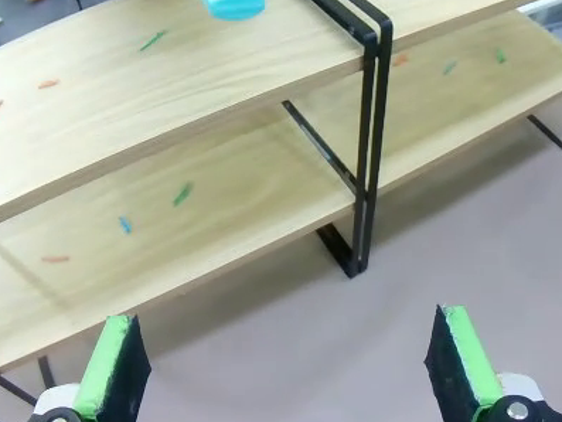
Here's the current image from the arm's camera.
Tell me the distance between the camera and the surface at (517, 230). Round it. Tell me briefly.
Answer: 65 cm.
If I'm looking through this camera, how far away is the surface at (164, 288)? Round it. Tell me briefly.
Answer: About 46 cm from the camera.
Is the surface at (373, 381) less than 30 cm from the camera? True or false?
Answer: False
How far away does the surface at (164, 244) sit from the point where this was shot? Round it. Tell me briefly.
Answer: Approximately 49 cm.
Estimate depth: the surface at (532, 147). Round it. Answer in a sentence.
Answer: I'd say 73 cm.
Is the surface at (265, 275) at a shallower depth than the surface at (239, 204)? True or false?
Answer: False
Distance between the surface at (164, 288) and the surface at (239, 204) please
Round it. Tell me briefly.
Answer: About 11 cm apart.
